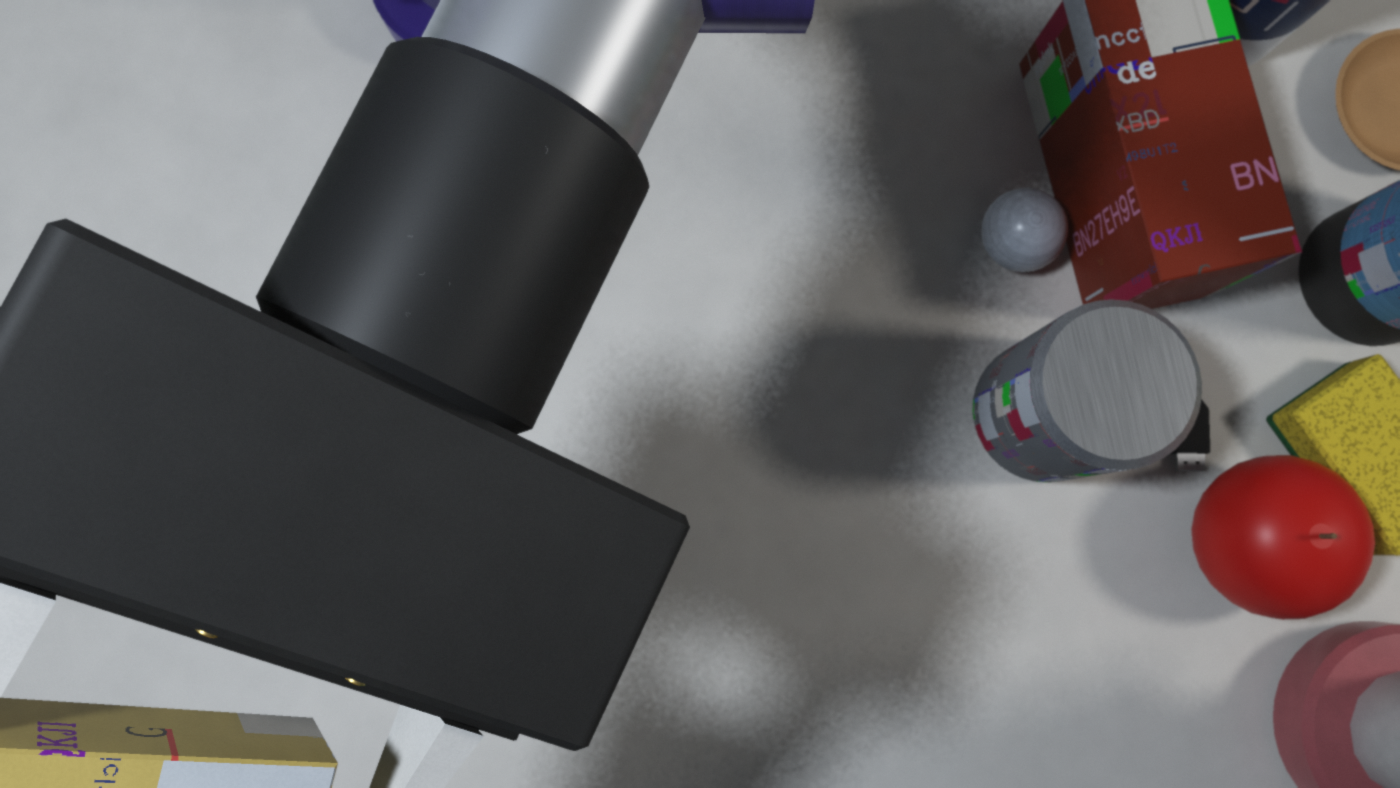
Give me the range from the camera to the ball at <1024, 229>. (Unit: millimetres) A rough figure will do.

565 millimetres

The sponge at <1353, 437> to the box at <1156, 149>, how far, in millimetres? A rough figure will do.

183 millimetres

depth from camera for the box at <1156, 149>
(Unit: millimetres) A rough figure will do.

515 millimetres

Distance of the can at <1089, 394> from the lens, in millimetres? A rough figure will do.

485 millimetres

